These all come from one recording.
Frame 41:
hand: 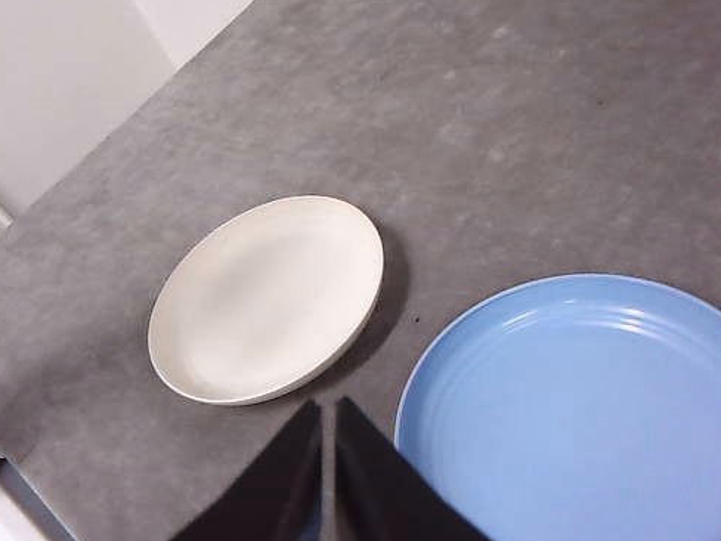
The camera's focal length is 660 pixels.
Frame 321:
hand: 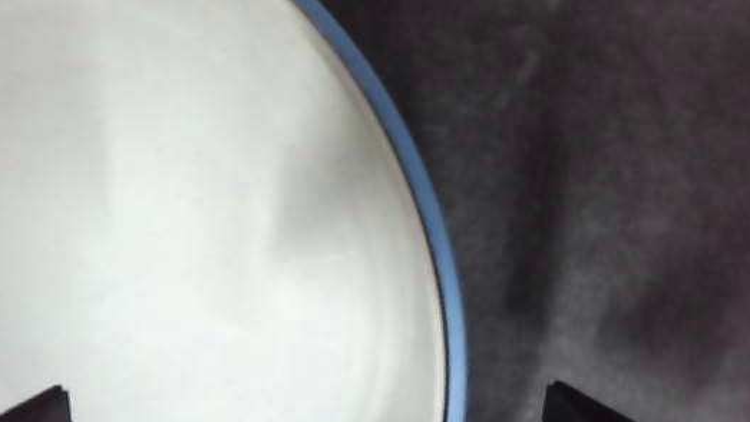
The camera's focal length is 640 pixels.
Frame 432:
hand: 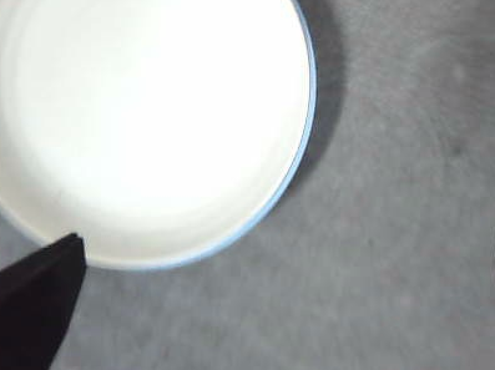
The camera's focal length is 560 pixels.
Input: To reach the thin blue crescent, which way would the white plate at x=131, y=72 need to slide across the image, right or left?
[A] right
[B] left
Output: [A]
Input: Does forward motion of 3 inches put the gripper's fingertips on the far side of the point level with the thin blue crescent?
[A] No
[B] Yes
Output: [A]
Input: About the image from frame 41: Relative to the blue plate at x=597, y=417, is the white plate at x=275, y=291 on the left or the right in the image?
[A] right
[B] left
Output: [B]
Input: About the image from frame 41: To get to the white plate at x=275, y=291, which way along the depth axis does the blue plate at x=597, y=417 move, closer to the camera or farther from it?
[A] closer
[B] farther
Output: [B]
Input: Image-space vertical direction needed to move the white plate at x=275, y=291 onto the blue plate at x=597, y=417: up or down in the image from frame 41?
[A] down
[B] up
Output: [A]
